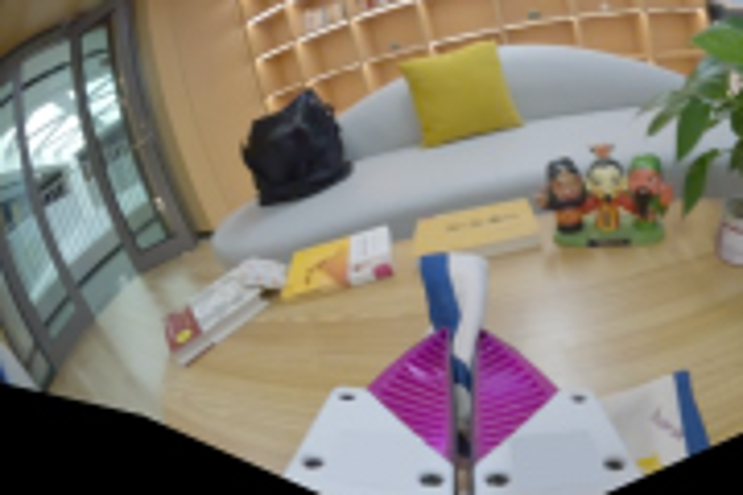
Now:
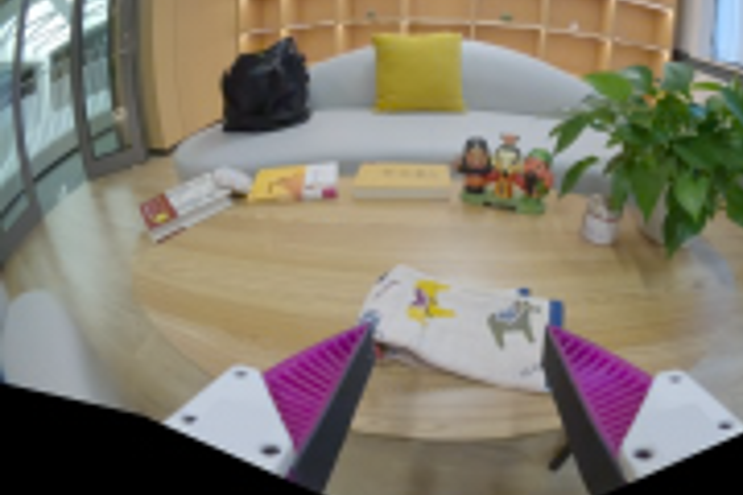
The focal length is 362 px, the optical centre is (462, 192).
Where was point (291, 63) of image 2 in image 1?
[315, 117]
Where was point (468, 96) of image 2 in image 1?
[521, 107]
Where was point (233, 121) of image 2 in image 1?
[267, 193]
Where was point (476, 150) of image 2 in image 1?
[564, 176]
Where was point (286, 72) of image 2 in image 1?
[312, 127]
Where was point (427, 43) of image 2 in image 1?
[461, 59]
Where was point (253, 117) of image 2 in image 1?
[288, 184]
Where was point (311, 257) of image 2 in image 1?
[371, 376]
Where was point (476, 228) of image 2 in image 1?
[589, 284]
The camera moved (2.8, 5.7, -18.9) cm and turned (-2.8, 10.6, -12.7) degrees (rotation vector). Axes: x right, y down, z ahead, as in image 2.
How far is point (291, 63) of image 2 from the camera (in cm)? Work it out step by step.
In image 1: (315, 117)
Lens distortion: too large to triangulate
Depth by eye: about 124.2 cm
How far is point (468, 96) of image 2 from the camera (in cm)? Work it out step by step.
In image 1: (521, 107)
Lens distortion: small
Without the rotation = (521, 107) rotated by (2.8, -10.6, 12.7) degrees = (473, 98)
Disparity in x = 473 - 468 = 5 px, too small to triangulate
Depth by eye: about 165.6 cm
